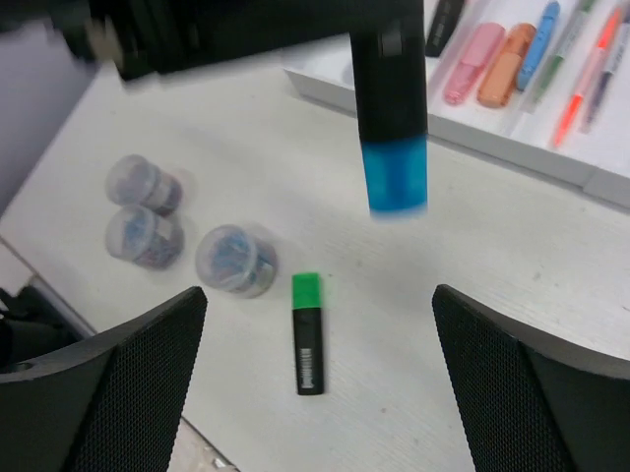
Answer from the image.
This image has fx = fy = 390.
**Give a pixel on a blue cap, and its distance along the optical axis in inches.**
396,177, 6.3 inches

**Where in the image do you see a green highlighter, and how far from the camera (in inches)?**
307,335, 13.1 inches

